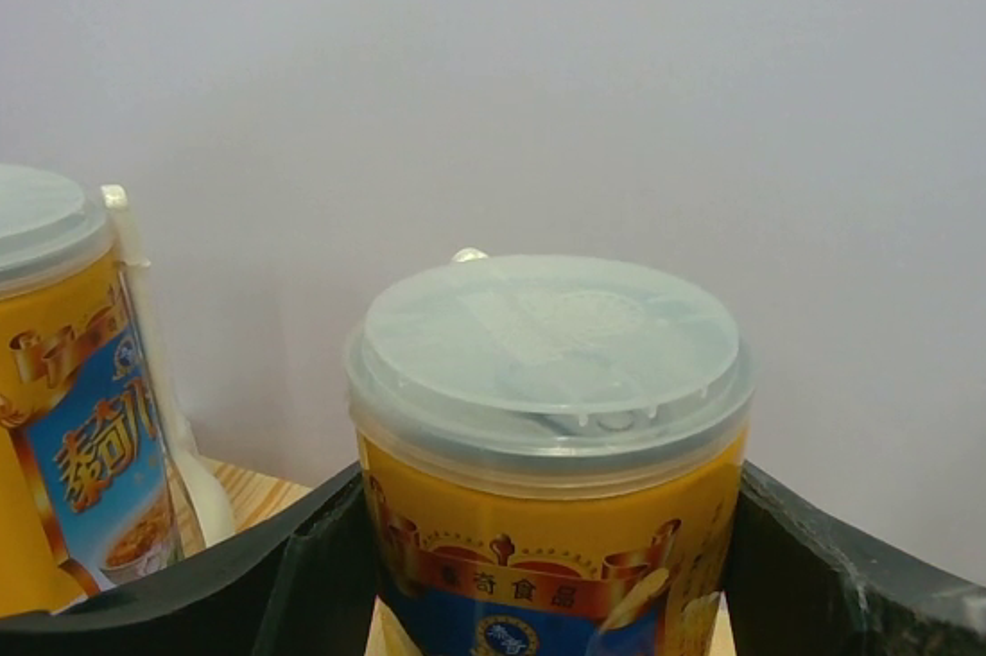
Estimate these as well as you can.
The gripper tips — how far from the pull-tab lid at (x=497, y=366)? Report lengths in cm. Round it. Around 6 cm.
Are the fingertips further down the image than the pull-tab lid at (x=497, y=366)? Yes.
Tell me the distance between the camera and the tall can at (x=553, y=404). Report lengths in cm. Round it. Around 9 cm.
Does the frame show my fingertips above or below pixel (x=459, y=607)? Above.
